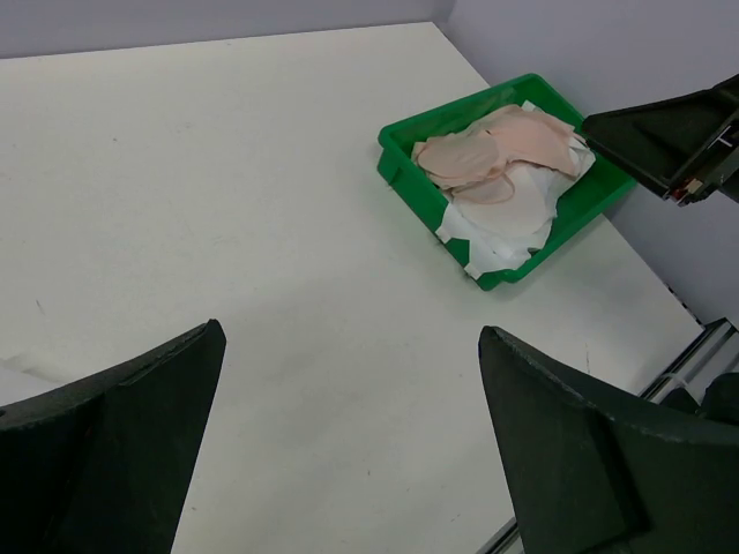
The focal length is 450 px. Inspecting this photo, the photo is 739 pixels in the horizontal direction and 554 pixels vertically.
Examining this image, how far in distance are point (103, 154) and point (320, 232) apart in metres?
0.251

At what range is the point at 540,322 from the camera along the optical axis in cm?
56.3

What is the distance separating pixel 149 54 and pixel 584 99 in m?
0.652

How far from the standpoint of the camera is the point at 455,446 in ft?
1.474

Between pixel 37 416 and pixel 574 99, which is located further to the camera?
pixel 574 99

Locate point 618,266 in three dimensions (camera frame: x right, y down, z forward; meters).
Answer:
(0.370, -0.021, 0.664)

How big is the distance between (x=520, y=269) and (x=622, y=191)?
27.8cm

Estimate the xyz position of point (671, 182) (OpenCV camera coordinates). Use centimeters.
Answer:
(20.9, -6.7, 30.8)

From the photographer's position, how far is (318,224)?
53.1 centimetres

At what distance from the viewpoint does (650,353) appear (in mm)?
597

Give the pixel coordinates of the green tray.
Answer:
[416,189]

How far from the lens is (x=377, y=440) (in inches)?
16.87

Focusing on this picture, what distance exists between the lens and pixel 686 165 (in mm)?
299

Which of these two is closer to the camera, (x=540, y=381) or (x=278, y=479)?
(x=540, y=381)

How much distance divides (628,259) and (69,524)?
0.754 m

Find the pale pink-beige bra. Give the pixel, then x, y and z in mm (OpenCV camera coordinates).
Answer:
(497, 146), at (179, -185, 623)

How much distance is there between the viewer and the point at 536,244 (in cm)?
55.9

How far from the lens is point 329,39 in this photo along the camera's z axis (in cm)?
71.5

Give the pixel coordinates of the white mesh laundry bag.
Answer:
(509,219)

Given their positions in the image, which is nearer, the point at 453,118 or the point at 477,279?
the point at 477,279
